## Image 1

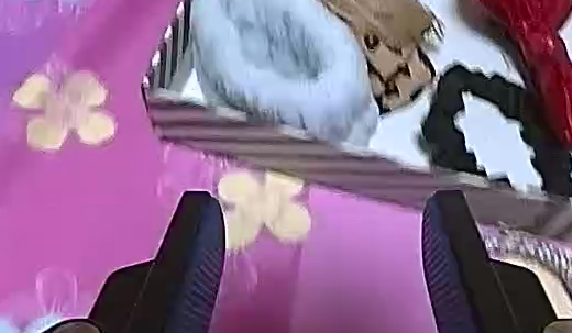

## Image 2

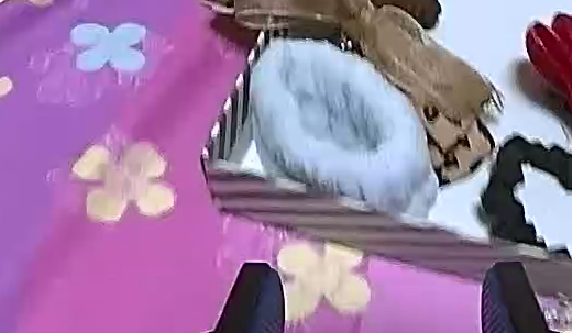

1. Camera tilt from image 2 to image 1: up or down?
Down
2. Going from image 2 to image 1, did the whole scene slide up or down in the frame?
Up
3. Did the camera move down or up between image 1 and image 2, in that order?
Up
